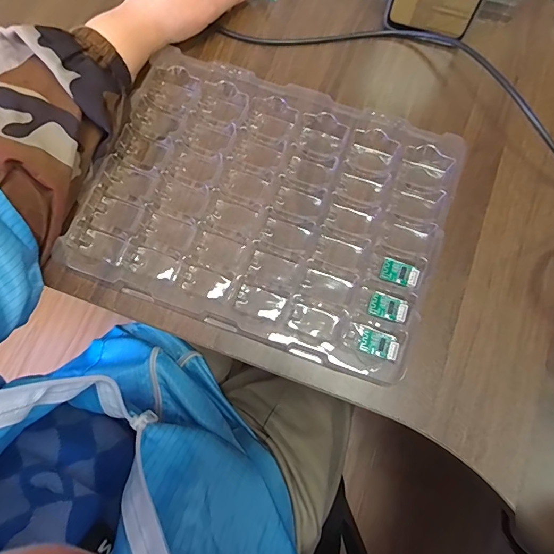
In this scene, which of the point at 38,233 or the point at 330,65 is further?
the point at 330,65

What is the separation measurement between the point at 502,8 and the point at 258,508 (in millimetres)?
481

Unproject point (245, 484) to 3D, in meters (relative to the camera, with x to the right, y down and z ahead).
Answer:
(-0.024, 0.159, 0.312)

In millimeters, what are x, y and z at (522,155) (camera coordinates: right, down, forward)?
(212, -105, 351)

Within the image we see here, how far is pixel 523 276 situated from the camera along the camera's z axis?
326 mm

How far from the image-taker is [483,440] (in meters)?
0.301

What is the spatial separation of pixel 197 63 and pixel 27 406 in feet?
0.992

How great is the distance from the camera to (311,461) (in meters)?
0.480

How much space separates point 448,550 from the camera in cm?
95.1

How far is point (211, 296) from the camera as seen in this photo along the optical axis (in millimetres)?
322

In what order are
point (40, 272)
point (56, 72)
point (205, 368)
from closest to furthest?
point (56, 72)
point (40, 272)
point (205, 368)

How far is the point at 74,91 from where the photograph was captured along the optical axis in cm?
29.7

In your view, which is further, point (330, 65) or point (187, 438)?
point (330, 65)

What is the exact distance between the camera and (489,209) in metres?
0.341

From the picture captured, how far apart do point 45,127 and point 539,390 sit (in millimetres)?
415

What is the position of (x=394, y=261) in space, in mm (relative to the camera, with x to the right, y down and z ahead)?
(94, -13, 326)

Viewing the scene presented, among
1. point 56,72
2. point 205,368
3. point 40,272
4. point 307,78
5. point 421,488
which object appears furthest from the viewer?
point 421,488

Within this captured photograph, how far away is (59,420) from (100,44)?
0.931 ft

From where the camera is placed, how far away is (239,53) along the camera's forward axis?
1.232 feet

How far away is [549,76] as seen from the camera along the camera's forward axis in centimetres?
36.9

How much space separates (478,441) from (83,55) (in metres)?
0.412

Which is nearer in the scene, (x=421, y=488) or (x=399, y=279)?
(x=399, y=279)

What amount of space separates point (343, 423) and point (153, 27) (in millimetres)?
486
